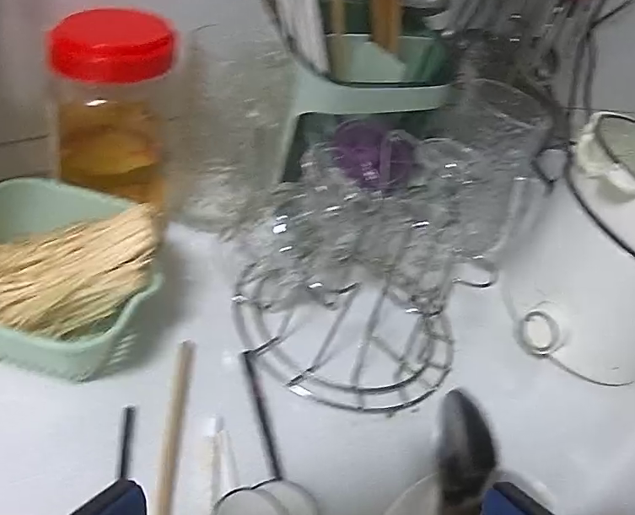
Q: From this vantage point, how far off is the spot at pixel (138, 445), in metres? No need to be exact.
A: about 0.35 m
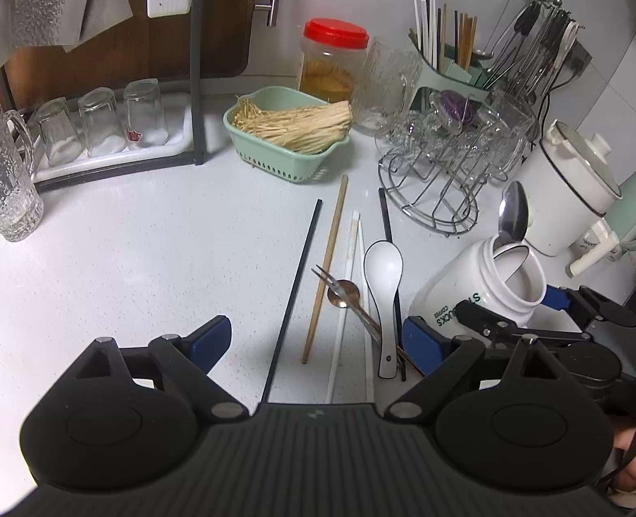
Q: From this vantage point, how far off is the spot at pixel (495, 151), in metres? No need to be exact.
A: about 0.39 m
